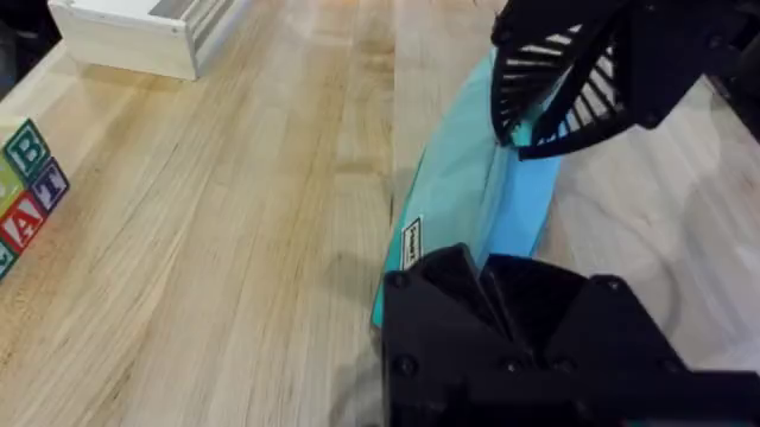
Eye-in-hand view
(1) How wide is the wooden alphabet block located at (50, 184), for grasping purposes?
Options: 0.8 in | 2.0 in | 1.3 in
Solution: 0.8 in
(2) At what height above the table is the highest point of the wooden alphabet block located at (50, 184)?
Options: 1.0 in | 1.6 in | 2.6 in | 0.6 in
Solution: 1.0 in
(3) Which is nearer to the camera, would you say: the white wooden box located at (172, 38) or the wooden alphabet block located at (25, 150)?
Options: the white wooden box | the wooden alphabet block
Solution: the wooden alphabet block
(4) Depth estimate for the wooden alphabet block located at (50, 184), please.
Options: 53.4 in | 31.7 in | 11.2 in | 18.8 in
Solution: 11.2 in
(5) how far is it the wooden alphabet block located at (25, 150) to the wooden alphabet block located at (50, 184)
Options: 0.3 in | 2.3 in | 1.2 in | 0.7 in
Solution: 1.2 in
